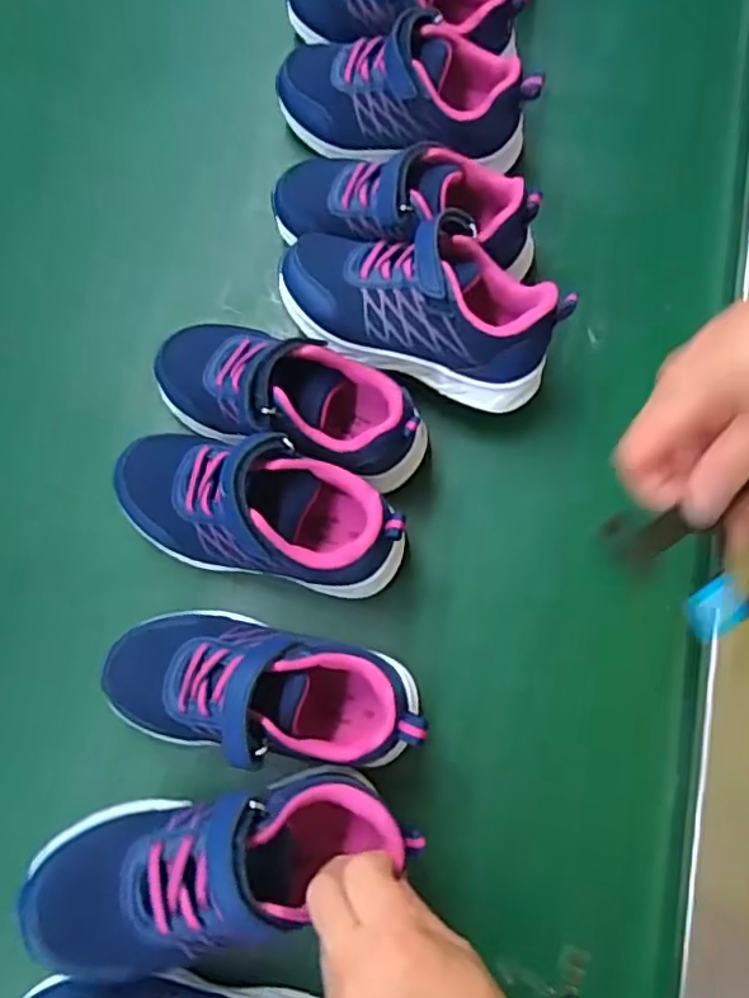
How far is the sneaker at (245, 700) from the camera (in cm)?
37.7
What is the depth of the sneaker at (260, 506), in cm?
40.3
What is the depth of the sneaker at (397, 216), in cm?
45.1
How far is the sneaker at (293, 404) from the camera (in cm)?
41.8
